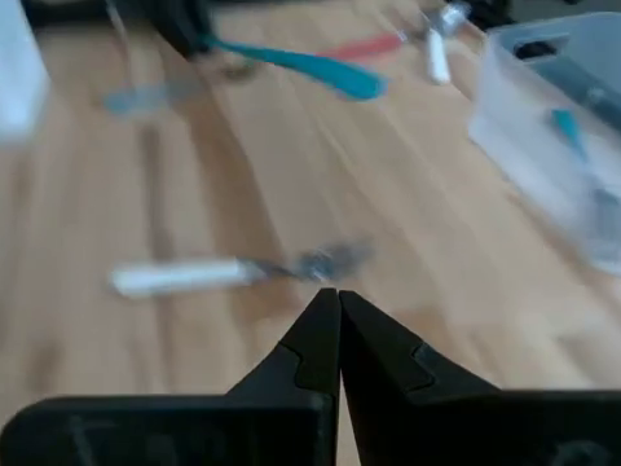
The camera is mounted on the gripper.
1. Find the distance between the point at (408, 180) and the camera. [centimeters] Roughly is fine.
About 34 cm.
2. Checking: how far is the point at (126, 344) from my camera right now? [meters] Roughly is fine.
0.24 m.
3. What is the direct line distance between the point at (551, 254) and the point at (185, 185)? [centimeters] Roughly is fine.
Roughly 27 cm in a straight line.
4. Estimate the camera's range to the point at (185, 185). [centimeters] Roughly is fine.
That's 33 cm.
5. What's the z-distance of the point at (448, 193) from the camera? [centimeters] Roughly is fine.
Depth: 33 cm.
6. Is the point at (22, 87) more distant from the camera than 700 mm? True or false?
false
